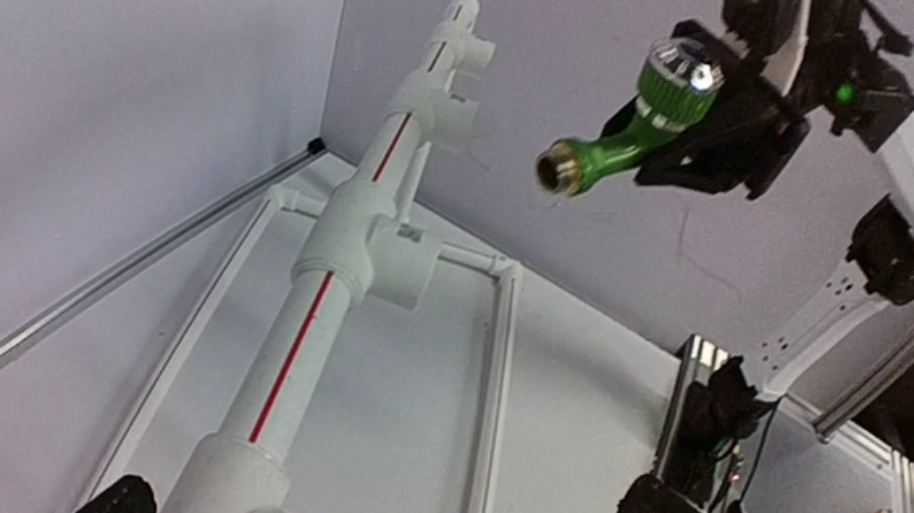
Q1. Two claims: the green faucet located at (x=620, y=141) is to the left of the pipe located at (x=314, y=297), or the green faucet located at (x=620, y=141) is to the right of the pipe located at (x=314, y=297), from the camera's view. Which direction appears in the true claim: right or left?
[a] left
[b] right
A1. b

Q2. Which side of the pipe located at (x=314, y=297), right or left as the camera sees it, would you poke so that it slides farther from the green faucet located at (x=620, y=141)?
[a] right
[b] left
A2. a

